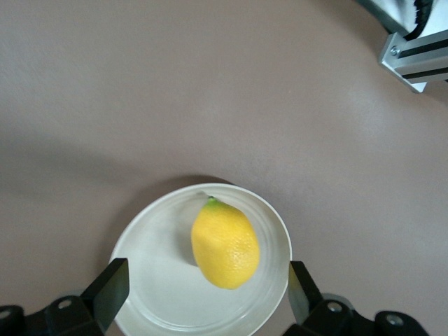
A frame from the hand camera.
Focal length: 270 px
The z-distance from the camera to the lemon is 24 cm.
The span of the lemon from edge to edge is 7 cm.
